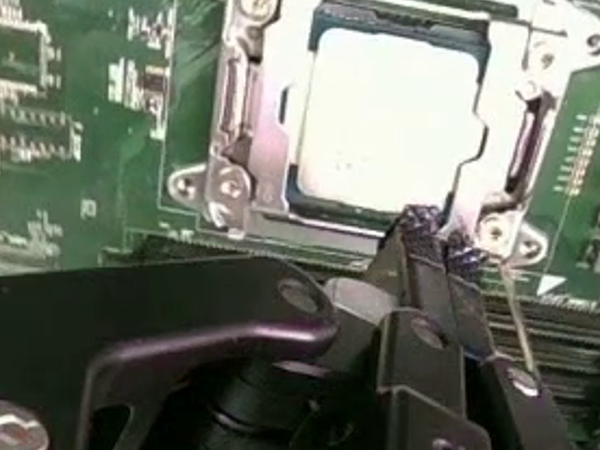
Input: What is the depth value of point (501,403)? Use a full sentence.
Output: The distance between the camera and point (501,403) comes out to 4.4 in.
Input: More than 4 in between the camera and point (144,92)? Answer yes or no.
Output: Yes
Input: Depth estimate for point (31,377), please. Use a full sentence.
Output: The camera depth at point (31,377) is 3.1 in.
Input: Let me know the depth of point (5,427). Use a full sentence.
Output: In camera coordinates, point (5,427) has a depth of 2.8 in.
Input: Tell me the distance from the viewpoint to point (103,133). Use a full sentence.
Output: The z-distance from the camera to point (103,133) is 9.0 in.
